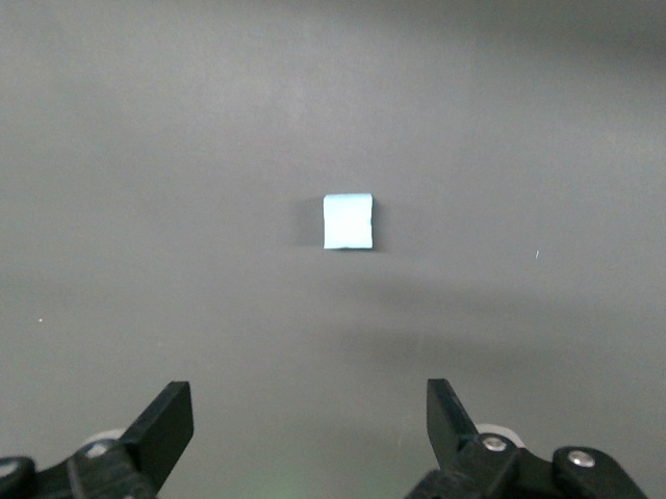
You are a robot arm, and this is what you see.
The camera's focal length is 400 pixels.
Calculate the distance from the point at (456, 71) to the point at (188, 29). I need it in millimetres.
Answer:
343 mm
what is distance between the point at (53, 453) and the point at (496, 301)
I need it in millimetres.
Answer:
734 mm
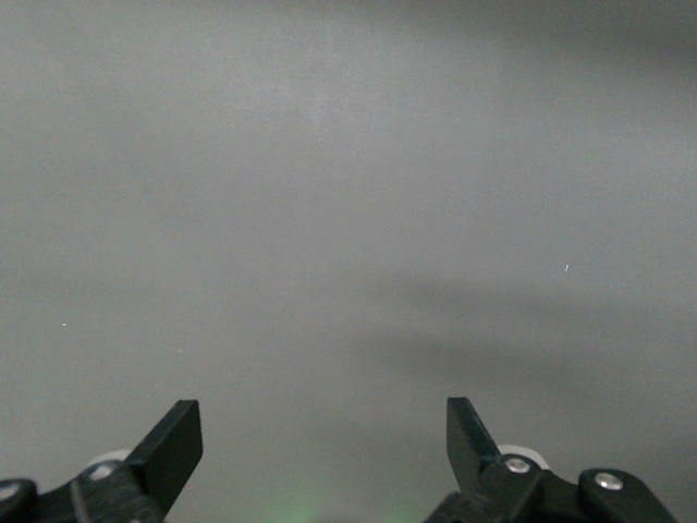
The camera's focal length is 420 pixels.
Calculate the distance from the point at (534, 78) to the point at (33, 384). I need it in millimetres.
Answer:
849 mm
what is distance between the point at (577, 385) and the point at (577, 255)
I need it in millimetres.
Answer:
180 mm
